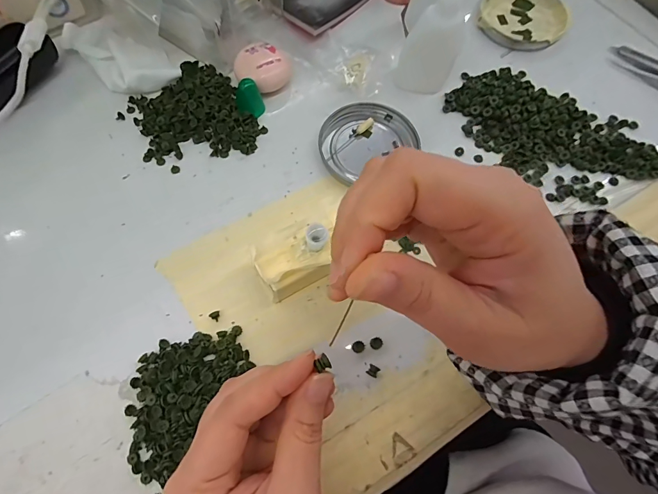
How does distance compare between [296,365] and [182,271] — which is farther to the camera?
[182,271]

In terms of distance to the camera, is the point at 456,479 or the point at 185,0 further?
the point at 456,479

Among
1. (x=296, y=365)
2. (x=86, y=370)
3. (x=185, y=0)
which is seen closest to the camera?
(x=296, y=365)

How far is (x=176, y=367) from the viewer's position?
0.735ft

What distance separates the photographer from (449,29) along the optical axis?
292 mm

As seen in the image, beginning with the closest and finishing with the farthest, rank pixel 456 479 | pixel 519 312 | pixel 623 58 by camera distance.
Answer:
pixel 519 312 → pixel 456 479 → pixel 623 58

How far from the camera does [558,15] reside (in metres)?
0.38

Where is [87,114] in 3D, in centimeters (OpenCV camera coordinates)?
(-20.9, -11.4, 29.8)

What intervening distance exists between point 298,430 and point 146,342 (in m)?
0.13

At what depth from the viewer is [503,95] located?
0.33 metres

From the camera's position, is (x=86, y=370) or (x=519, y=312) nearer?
(x=519, y=312)

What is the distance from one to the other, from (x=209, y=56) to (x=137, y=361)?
0.855 feet

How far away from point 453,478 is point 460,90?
327 mm

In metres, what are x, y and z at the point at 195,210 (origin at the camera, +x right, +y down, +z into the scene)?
(-0.105, -0.028, 0.278)

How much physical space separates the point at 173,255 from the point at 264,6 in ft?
0.84

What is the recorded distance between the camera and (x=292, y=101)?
317 mm

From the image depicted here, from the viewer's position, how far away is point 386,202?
0.12 metres

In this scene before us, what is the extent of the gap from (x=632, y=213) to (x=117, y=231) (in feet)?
1.30

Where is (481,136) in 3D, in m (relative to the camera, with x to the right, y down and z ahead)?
(0.124, -0.091, 0.323)

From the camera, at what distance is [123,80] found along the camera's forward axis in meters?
0.29

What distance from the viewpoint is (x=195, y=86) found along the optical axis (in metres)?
0.30

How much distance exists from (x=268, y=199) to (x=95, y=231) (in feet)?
0.43

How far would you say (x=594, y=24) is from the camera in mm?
384
